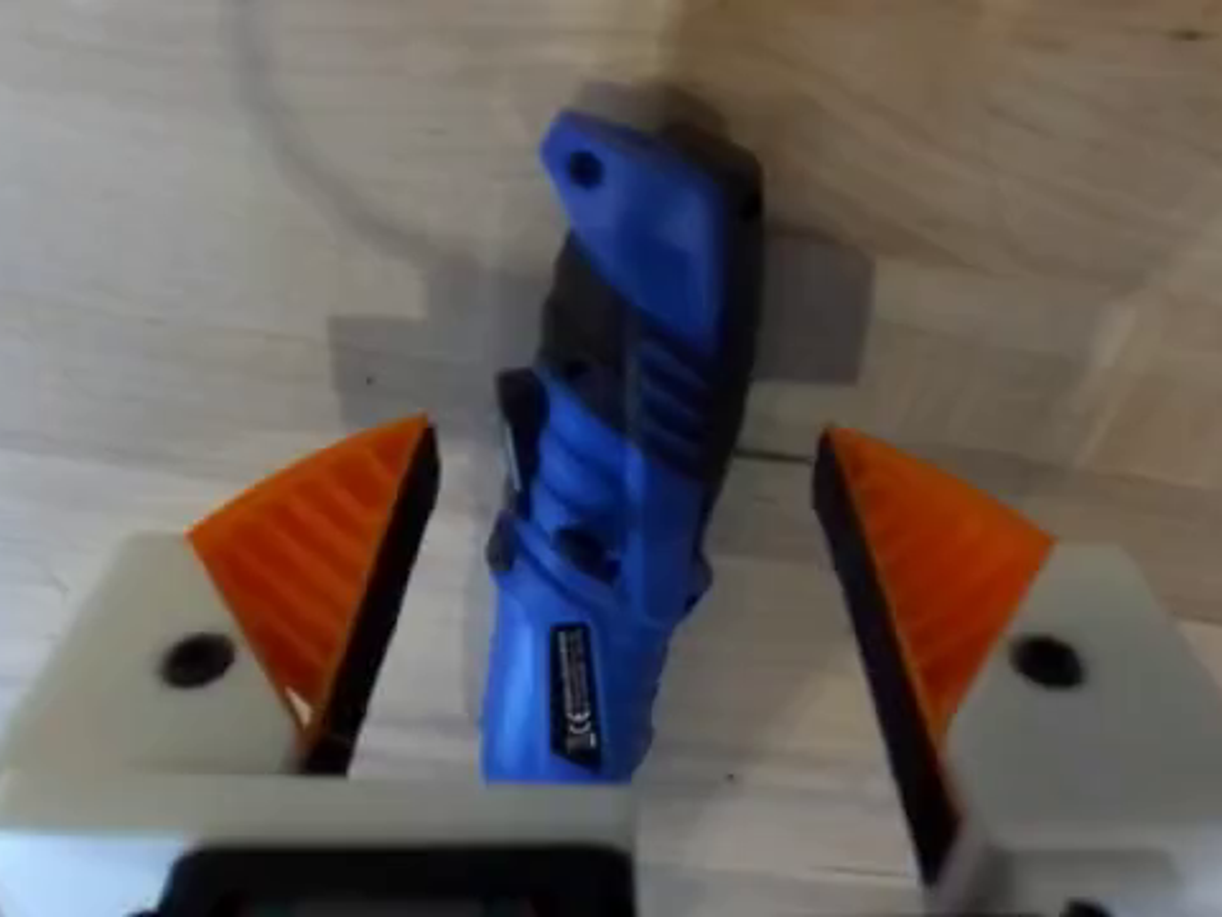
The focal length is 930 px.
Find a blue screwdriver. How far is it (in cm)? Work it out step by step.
Location: (630, 434)
Edge pixels: (503, 420), (728, 461)
Span in the image = √((728 − 503)² + (461 − 420)²) = 229 px
Actual span ≈ 5.2 cm
Depth = focal length × actual span ÷ span in the image = 930 × 5.2 ÷ 229 = 21.1 cm
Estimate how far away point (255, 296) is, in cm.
22.3
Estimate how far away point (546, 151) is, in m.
0.179
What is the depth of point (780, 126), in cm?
20.5
